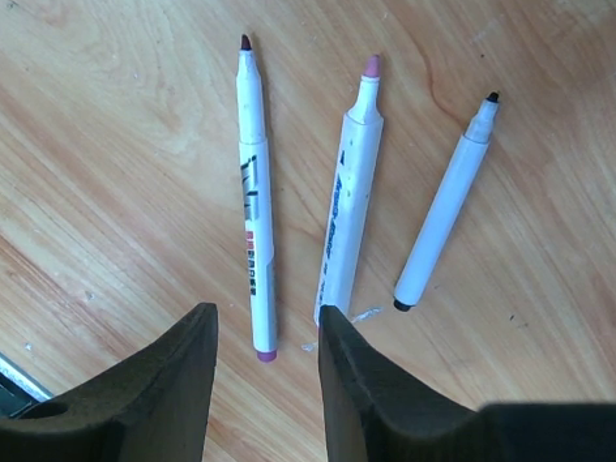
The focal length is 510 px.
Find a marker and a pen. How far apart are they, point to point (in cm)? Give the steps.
Marker: pixel (473, 144), depth ≈ 15.8 cm
Pen: pixel (249, 90), depth ≈ 16.1 cm
Difference in the image plane ≈ 7.2 cm
Depth difference = 16.1 − 15.8 = 0.3 cm
Total distance = √(difference in the image plane² + depth difference²) = √(7.2² + 0.3²) = 7.2 cm
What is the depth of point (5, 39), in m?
0.174
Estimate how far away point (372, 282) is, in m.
0.202
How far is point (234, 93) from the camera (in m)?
0.170
